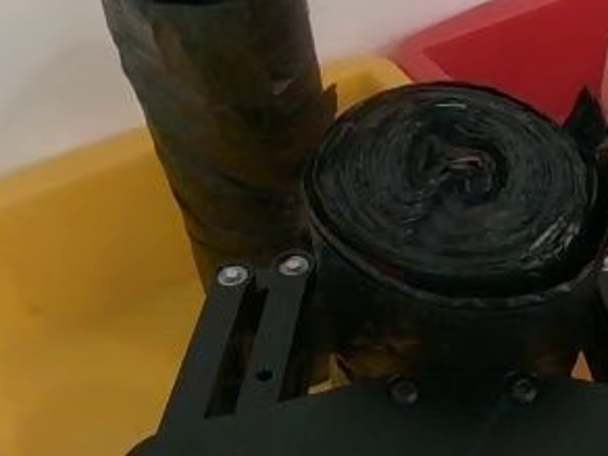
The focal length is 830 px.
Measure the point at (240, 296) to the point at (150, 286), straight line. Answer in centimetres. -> Roughly 19.6 cm in a straight line.
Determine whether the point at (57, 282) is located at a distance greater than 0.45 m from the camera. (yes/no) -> No.
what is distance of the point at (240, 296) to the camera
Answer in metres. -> The point at (240, 296) sits about 0.143 m away.
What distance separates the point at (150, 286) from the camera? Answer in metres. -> Depth: 0.333 m.
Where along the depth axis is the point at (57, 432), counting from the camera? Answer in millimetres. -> Maybe 302 mm.
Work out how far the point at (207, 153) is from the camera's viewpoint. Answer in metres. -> 0.212 m, roughly.
